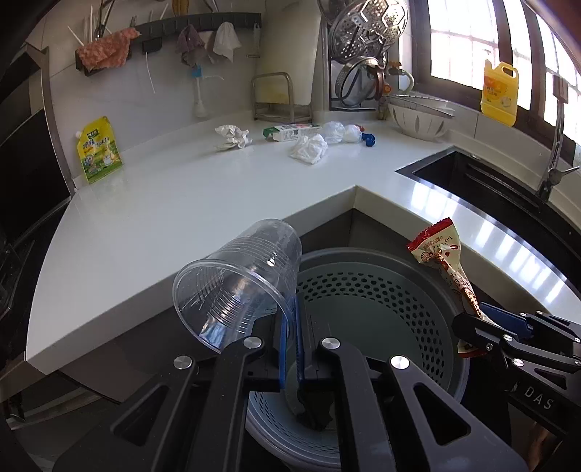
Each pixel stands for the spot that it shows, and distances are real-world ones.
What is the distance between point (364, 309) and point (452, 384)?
0.197 m

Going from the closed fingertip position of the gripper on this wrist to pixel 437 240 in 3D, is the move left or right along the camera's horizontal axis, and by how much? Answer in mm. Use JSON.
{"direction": "right", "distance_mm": 117}

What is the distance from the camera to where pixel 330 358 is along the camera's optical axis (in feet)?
0.234

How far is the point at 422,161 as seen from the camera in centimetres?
36.6

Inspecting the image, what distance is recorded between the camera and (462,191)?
50.6 cm

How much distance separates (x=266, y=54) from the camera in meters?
0.529

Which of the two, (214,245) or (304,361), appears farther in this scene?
(214,245)

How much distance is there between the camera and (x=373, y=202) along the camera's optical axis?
0.274 m

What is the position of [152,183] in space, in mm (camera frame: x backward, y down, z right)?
(-338, -108, -251)

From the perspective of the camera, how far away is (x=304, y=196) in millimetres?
261

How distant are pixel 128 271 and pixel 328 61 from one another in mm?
684

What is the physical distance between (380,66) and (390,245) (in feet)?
1.685

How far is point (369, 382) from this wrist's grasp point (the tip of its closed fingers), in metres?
0.079

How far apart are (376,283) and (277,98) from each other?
1.933 ft

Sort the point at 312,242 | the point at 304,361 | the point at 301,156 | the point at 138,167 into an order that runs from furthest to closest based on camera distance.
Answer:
the point at 138,167 > the point at 301,156 > the point at 312,242 > the point at 304,361

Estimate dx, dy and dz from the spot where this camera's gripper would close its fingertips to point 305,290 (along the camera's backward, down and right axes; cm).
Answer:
(-17.8, 3.1, 2.1)

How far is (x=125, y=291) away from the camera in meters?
0.160

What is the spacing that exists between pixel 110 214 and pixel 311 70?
56.4cm

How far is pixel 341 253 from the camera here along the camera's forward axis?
0.926ft

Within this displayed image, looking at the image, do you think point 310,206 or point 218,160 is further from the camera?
point 218,160

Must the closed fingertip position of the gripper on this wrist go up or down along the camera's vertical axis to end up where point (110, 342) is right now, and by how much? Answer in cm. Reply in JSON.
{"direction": "down", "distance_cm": 6.9}

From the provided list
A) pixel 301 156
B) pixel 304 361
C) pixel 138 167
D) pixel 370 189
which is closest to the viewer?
pixel 304 361

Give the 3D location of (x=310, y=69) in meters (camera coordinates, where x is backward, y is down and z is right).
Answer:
(-0.452, -0.454, 0.051)

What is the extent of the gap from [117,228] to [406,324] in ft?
1.427

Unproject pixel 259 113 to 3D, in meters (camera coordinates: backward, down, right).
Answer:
(-0.690, -0.462, -0.111)

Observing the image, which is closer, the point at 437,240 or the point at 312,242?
the point at 437,240

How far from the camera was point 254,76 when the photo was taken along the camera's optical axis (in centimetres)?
57.9
